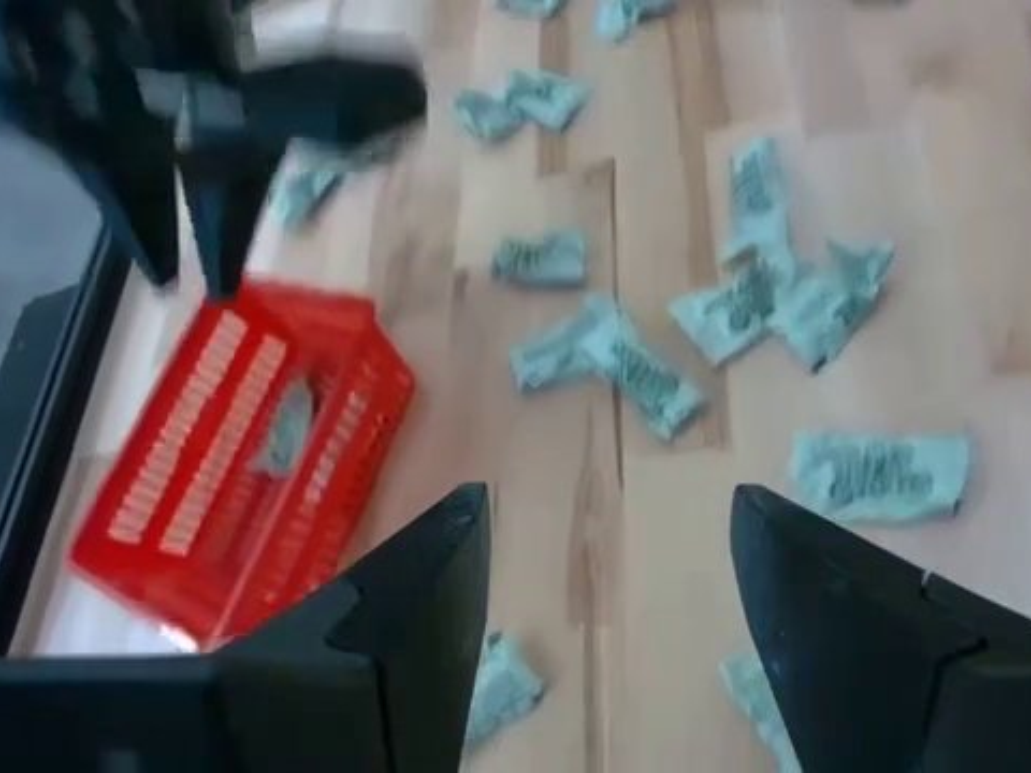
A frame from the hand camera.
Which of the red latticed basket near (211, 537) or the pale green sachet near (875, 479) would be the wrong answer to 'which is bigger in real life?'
the pale green sachet
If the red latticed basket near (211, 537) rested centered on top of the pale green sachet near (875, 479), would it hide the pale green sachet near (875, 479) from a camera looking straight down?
yes
